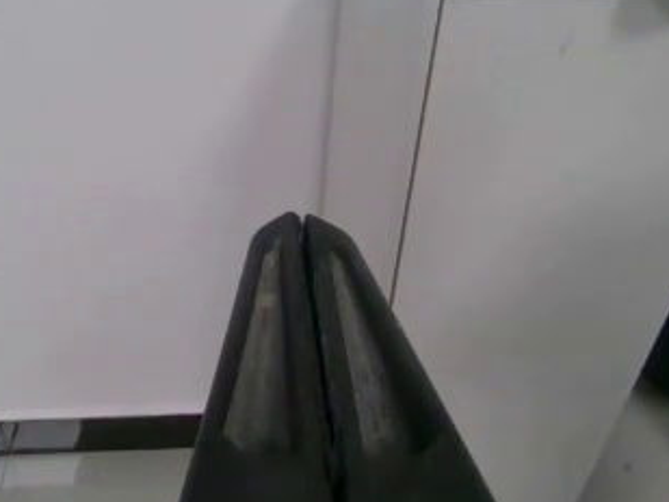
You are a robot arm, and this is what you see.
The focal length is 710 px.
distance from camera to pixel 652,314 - 54.3 centimetres
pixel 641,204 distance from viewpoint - 48.3 centimetres
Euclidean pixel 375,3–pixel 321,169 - 21.5 centimetres
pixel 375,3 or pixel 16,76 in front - pixel 375,3
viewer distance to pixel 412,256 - 46.8 centimetres
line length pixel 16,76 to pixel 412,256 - 36.5 centimetres
